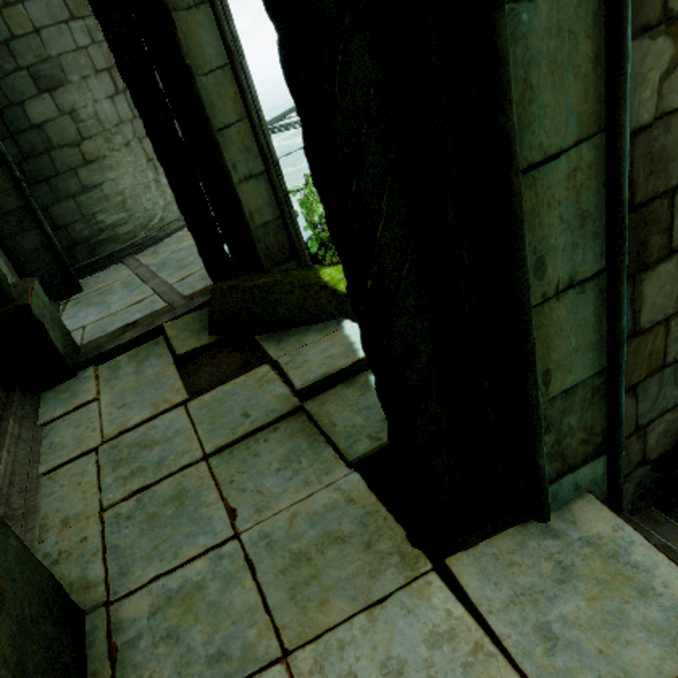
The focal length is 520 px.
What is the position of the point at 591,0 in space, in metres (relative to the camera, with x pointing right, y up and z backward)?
(0.72, 0.98, -1.67)

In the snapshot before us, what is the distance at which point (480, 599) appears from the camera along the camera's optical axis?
2312 millimetres

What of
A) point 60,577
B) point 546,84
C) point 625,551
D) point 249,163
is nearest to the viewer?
point 546,84

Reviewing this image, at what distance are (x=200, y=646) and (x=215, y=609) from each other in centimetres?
19

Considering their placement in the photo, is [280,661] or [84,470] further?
[84,470]

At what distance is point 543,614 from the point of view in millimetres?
2209

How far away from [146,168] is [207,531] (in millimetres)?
7978

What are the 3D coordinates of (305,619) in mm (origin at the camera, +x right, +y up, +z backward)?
(-167, -1318, -2371)

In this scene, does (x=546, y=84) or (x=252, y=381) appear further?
(x=252, y=381)

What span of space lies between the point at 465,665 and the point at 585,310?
4.83 ft

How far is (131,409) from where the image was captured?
14.1 feet

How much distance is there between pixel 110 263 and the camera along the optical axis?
8844mm

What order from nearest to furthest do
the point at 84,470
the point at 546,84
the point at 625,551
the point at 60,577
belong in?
the point at 546,84 → the point at 625,551 → the point at 60,577 → the point at 84,470

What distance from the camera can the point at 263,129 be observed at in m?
5.31

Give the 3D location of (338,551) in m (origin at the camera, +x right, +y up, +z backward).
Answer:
(-0.02, -1.10, -2.65)

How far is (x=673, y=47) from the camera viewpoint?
6.41 ft

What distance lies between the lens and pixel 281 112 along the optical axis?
62.0ft

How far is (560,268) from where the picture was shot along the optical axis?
2025mm

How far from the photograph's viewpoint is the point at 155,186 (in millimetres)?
9332

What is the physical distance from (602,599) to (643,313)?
120cm

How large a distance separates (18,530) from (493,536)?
307 cm

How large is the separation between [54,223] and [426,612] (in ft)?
28.9
